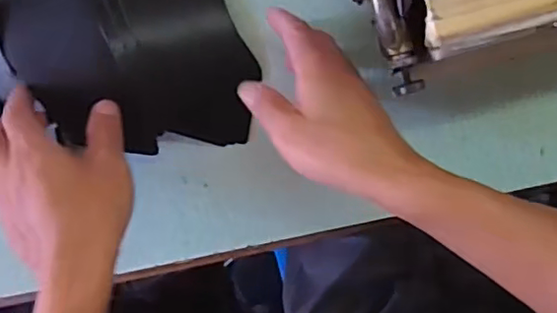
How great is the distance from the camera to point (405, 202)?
1.066 ft

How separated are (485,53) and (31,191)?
12.88 inches

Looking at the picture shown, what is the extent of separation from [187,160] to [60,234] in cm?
13.6

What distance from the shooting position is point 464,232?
1.050ft

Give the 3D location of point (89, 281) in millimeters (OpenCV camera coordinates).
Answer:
(-108, 76, 374)

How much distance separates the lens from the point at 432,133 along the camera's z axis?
452 millimetres

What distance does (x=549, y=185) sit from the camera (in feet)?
1.441

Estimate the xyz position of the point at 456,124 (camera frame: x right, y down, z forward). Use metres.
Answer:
(0.144, -0.026, 0.449)

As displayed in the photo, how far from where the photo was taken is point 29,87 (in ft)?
1.538

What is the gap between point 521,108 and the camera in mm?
439

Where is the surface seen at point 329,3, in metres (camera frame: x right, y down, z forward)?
(0.043, -0.118, 0.456)

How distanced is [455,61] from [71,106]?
0.955ft

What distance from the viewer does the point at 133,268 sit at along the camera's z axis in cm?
51.1

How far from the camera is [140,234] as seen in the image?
1.664 ft

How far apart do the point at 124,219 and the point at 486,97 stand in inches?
10.96

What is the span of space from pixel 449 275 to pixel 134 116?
10.76 inches

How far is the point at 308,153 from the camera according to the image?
1.137ft

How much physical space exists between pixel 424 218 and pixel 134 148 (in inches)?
9.69
